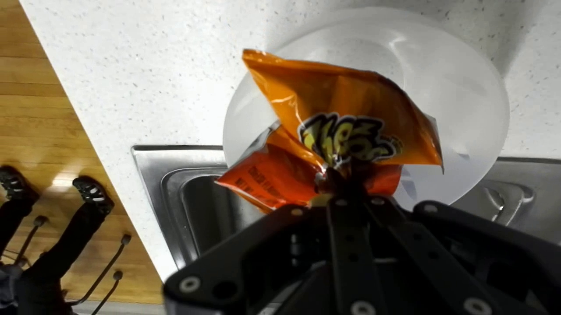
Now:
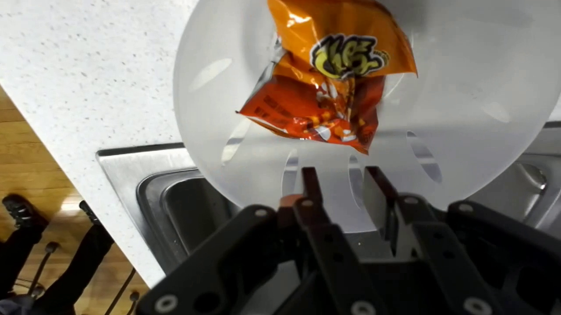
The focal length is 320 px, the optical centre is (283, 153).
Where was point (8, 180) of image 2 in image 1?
[3, 151]
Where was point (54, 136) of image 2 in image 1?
[98, 131]
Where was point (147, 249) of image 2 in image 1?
[159, 232]
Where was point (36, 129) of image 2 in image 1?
[84, 124]
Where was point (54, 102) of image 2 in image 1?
[104, 104]
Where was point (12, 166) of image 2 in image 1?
[8, 139]
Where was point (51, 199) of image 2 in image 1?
[44, 174]
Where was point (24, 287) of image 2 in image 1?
[9, 258]
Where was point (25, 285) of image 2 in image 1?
[9, 256]
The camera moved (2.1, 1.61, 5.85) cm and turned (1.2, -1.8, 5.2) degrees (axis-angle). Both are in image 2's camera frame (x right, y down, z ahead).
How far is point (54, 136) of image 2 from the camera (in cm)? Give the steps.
In image 1: (98, 131)
Lens distortion: small
With the camera's turn undone = (98, 131) rotated by (-1.2, 1.8, -5.2) degrees = (110, 154)
Shift in x = 110 - 54 = 56 px
Pixels from centre = 110 - 283 = -173 px
Depth = (focal length × move right - pixels from centre × move ahead) / shift = (320 × 2.1 - (-173) × 5.85) / 56 = (672 - (-1012.05)) / 56 = 1684.05 / 56 = 30.1 cm
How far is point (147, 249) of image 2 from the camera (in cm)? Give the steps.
In image 1: (159, 232)
Lens distortion: small
With the camera's turn undone = (159, 232) rotated by (-1.2, 1.8, -5.2) degrees = (178, 249)
Shift in x = 178 - 147 = 31 px
Pixels from centre = 178 - 283 = -105 px
Depth = (focal length × move right - pixels from centre × move ahead) / shift = (320 × 2.1 - (-105) × 5.85) / 31 = (672 - (-614.25)) / 31 = 1286.25 / 31 = 41.5 cm
